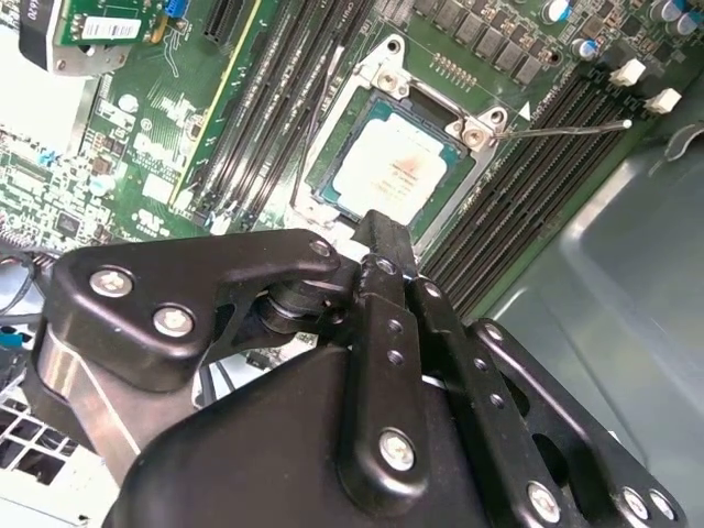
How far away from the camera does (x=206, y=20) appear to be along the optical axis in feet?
0.612

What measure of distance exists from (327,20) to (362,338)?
0.151 metres

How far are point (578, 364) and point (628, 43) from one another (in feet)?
0.450

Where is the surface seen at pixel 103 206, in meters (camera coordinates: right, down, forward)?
(-0.130, -0.029, 0.228)

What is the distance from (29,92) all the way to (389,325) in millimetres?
204

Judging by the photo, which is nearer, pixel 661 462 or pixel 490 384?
pixel 490 384

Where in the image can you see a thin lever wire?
[574,130]

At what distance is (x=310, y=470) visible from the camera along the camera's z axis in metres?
0.062

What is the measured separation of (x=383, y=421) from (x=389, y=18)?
17.3 centimetres

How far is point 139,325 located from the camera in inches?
2.64

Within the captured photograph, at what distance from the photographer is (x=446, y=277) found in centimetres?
23.6

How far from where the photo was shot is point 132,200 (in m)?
0.226

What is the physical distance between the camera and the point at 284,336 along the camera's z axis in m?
0.115

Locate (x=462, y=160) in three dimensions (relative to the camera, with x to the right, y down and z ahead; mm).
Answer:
(54, -48, 209)

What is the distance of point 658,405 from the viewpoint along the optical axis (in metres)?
0.135

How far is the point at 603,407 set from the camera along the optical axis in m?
0.153

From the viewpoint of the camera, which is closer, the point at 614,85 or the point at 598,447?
the point at 598,447

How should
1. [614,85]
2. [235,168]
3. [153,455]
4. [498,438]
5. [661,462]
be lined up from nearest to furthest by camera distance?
1. [153,455]
2. [498,438]
3. [661,462]
4. [614,85]
5. [235,168]
